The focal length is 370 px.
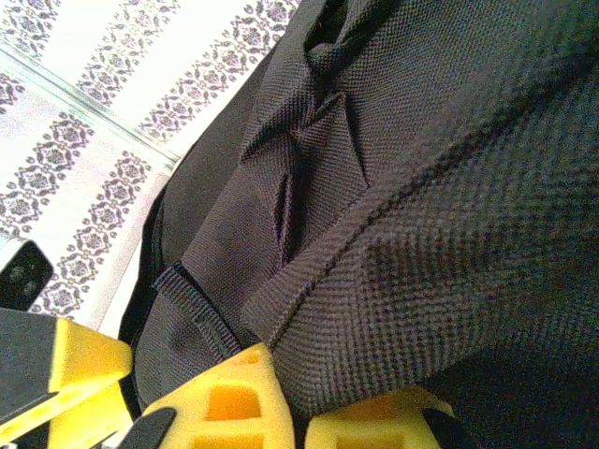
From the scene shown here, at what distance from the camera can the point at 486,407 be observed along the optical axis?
0.086m

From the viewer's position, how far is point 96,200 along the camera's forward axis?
2.432 ft

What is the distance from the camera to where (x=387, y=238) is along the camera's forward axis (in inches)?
2.44

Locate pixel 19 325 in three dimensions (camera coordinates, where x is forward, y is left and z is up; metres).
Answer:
(0.167, 0.129, -0.044)

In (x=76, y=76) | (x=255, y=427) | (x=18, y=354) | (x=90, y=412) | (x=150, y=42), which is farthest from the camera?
(x=76, y=76)

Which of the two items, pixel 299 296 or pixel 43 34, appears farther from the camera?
pixel 43 34

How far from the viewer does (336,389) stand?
0.199 ft

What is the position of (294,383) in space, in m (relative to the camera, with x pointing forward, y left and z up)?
(0.065, 0.001, -0.028)

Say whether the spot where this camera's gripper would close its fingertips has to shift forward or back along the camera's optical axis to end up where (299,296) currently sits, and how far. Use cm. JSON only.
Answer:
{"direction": "back", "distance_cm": 2.5}

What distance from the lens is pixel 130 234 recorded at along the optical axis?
77.1 cm

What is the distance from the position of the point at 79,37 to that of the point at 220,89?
25.3 cm

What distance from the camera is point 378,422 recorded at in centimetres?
5.9

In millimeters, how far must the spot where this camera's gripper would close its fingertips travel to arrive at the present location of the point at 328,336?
35

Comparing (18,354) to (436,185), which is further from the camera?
(18,354)

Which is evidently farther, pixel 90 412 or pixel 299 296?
pixel 90 412

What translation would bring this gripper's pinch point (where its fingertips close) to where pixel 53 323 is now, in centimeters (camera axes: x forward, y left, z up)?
(7.6, 11.5, -0.9)

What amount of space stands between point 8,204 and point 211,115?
0.391 metres

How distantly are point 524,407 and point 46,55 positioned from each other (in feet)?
2.859

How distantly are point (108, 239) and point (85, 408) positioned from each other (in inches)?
23.40

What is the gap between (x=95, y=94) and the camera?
0.738 m

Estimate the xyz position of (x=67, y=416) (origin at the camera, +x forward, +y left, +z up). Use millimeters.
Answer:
(208, 133, -108)

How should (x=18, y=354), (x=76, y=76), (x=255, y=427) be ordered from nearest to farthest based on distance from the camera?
(x=255, y=427)
(x=18, y=354)
(x=76, y=76)

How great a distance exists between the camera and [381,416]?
2.39 inches

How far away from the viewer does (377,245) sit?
62 mm

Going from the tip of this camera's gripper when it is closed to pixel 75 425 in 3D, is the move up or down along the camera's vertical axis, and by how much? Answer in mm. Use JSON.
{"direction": "down", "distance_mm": 77}

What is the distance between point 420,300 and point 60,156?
0.830 metres

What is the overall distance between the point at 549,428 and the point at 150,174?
0.865 metres
